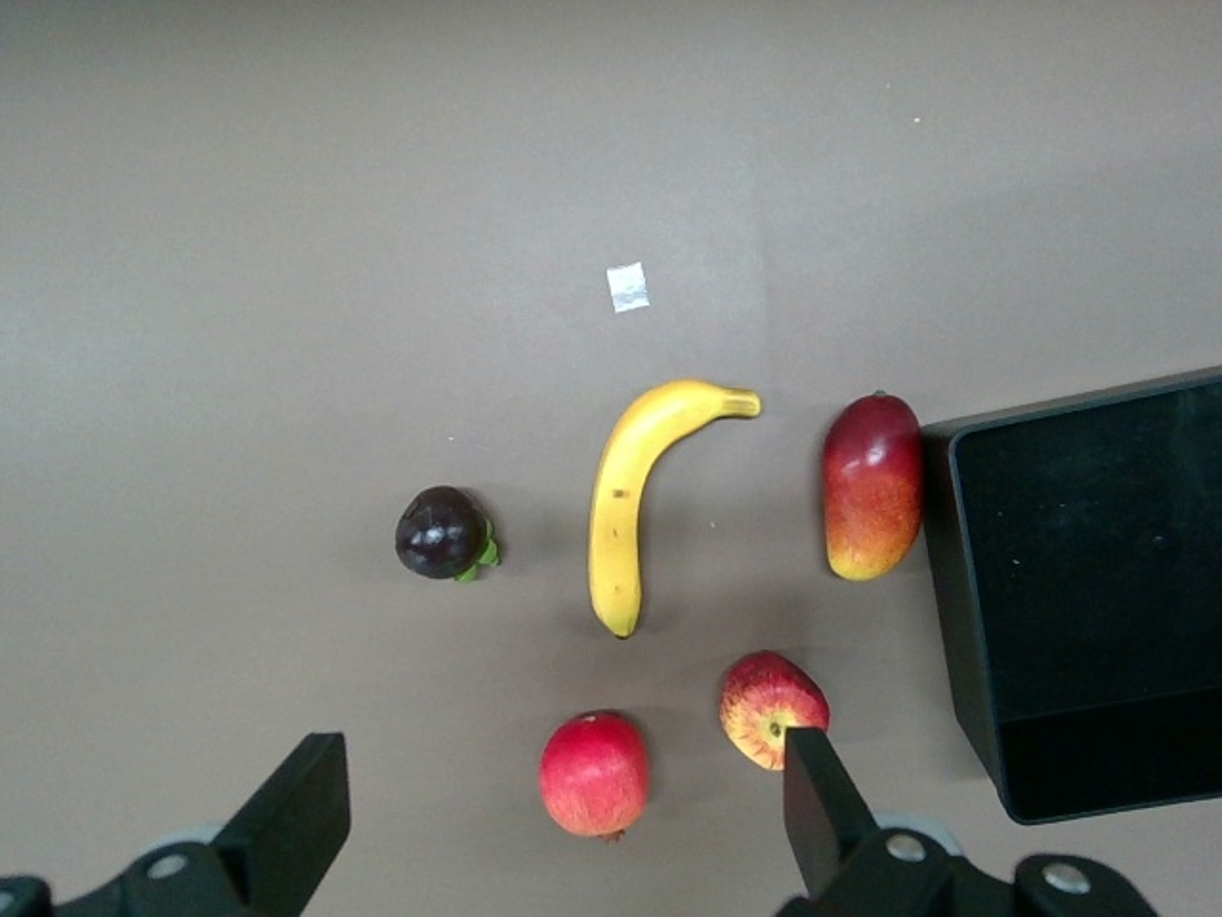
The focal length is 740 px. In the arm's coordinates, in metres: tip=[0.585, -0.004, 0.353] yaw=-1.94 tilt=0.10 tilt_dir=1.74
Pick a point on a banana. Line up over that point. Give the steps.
Banana: at (631, 495)
Where the gripper would land: (644, 490)
Offset right in the picture ≈ -0.008 m
Offset up in the picture ≈ -0.002 m
Picture right, in the arm's axes = (cos(yaw), sin(yaw)) = (cos(-1.94), sin(-1.94)) = (-0.361, -0.933)
Picture up, in the arm's axes = (-sin(yaw), cos(yaw)) = (0.933, -0.361)
Move = offset right × picture right + offset up × picture up = -0.008 × (-0.361, -0.933) + (-0.002) × (0.933, -0.361) = (0.001, 0.008) m
Goal = tip + move = (0.585, -0.004) + (0.001, 0.008) = (0.586, 0.004) m
Length of the move = √(0.001² + 0.008²) = 0.008 m
Lined up to begin with (within 0.02 m)? 0.008 < 0.02, so yes
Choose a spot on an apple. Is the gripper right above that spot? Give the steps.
Apple: at (768, 707)
Where the gripper would land: (644, 490)
Offset right in the picture ≈ 0.080 m
Offset up in the picture ≈ -0.134 m
Picture right, in the arm's axes = (cos(yaw), sin(yaw)) = (cos(-1.94), sin(-1.94)) = (-0.361, -0.933)
Picture up, in the arm's axes = (-sin(yaw), cos(yaw)) = (0.933, -0.361)
Move = offset right × picture right + offset up × picture up = 0.080 × (-0.361, -0.933) + (-0.134) × (0.933, -0.361) = (-0.154, -0.026) m
Goal = tip + move = (0.585, -0.004) + (-0.154, -0.026) = (0.431, -0.030) m
Length of the move = √((-0.154)² + (-0.026)²) = 0.156 m
Lined up (within 0.02 m)? 0.156 ≥ 0.02, so no
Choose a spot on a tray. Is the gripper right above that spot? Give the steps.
Tray: at (965, 572)
Where the gripper would land: (644, 490)
Offset right in the picture ≈ 0.186 m
Offset up in the picture ≈ -0.036 m
Picture right, in the arm's axes = (cos(yaw), sin(yaw)) = (cos(-1.94), sin(-1.94)) = (-0.361, -0.933)
Picture up, in the arm's axes = (-sin(yaw), cos(yaw)) = (0.933, -0.361)
Move = offset right × picture right + offset up × picture up = 0.186 × (-0.361, -0.933) + (-0.036) × (0.933, -0.361) = (-0.101, -0.161) m
Goal = tip + move = (0.585, -0.004) + (-0.101, -0.161) = (0.484, -0.165) m
Length of the move = √((-0.101)² + (-0.161)²) = 0.190 m
Lined up (within 0.02 m)? 0.190 ≥ 0.02, so no
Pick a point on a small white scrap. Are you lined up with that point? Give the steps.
Small white scrap: at (627, 289)
Where the gripper would land: (644, 490)
Offset right in the picture ≈ -0.011 m
Offset up in the picture ≈ 0.134 m
Picture right, in the arm's axes = (cos(yaw), sin(yaw)) = (cos(-1.94), sin(-1.94)) = (-0.361, -0.933)
Picture up, in the arm's axes = (-sin(yaw), cos(yaw)) = (0.933, -0.361)
Move = offset right × picture right + offset up × picture up = -0.011 × (-0.361, -0.933) + 0.134 × (0.933, -0.361) = (0.129, -0.038) m
Goal = tip + move = (0.585, -0.004) + (0.129, -0.038) = (0.714, -0.042) m
Length of the move = √(0.129² + (-0.038)²) = 0.134 m
Lined up (within 0.02 m)? 0.134 ≥ 0.02, so no
